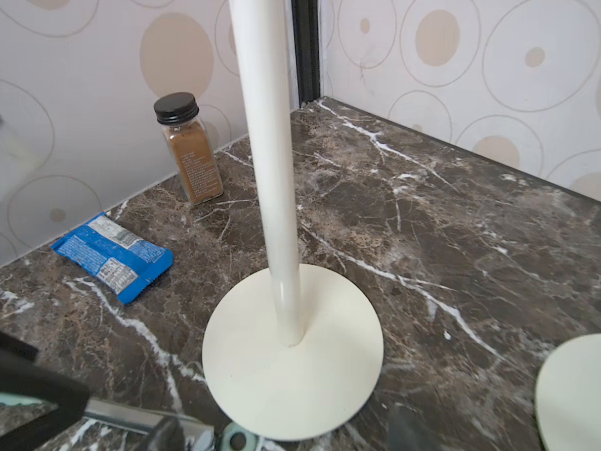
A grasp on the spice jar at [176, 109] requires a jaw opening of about 40 millimetres.
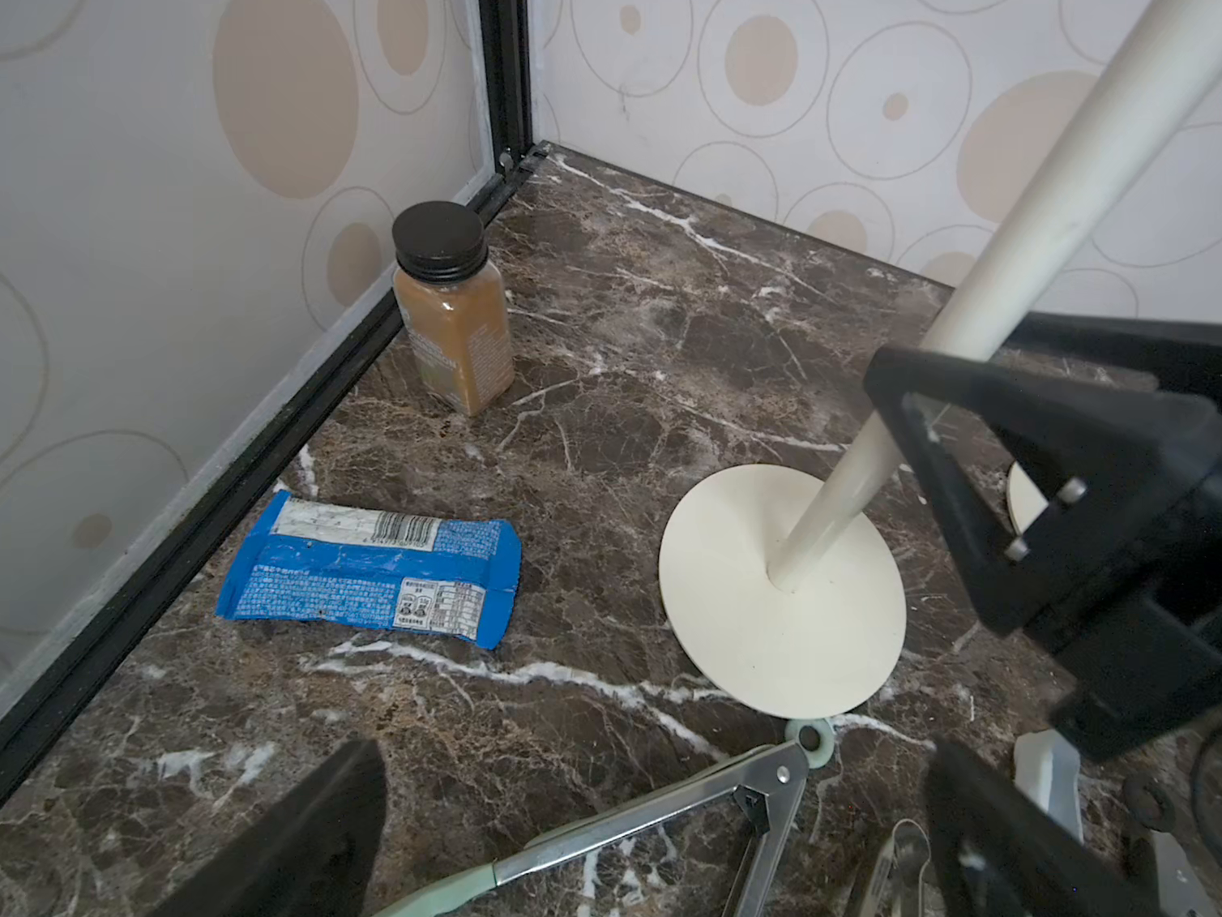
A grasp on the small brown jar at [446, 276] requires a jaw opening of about 52 millimetres.
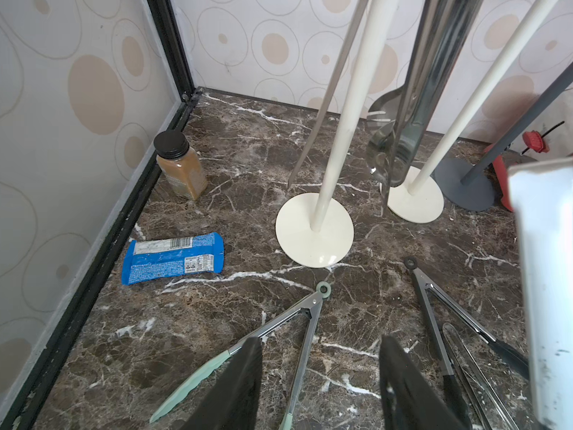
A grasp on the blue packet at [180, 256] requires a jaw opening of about 53 millimetres.
